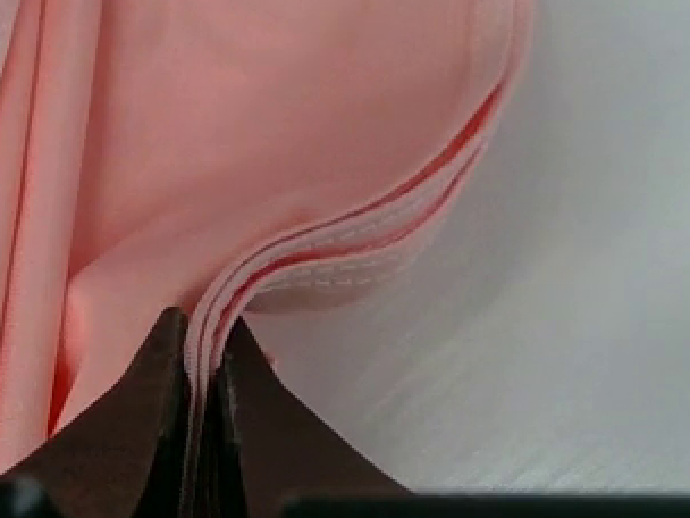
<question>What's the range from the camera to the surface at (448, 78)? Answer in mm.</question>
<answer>182</answer>
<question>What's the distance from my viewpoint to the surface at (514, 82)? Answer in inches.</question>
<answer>7.2</answer>
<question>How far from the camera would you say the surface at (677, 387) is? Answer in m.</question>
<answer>0.187</answer>
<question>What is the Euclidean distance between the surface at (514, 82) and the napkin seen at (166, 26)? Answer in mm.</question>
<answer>71</answer>
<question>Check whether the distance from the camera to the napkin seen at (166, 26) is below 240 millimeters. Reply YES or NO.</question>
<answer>YES</answer>
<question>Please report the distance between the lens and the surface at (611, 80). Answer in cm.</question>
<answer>18.5</answer>
